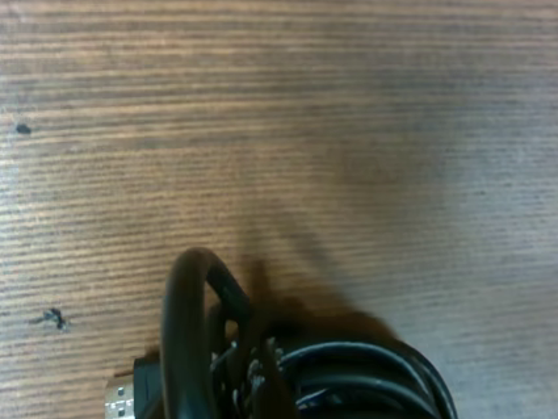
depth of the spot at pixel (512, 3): 13.3 cm
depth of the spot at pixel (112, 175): 10.6 cm
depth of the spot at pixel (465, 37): 13.0 cm
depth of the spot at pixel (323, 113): 12.1 cm
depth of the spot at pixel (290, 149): 11.9 cm
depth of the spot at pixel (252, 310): 11.8 cm
